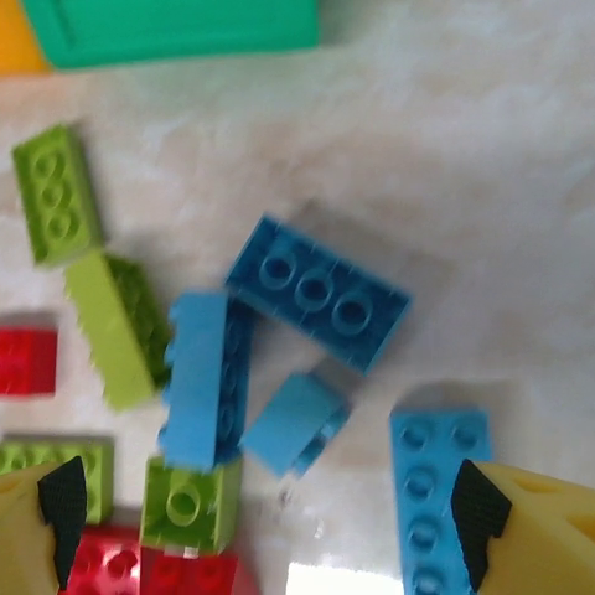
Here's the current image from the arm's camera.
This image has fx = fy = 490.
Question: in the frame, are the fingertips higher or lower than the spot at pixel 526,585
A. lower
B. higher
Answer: B. higher

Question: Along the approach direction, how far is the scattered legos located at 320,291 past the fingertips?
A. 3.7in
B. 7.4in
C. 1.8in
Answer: A. 3.7in

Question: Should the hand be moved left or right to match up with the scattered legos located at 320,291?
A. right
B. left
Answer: A. right

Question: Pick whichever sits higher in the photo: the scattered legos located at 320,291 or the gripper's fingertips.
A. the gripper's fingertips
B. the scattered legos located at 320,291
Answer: B. the scattered legos located at 320,291

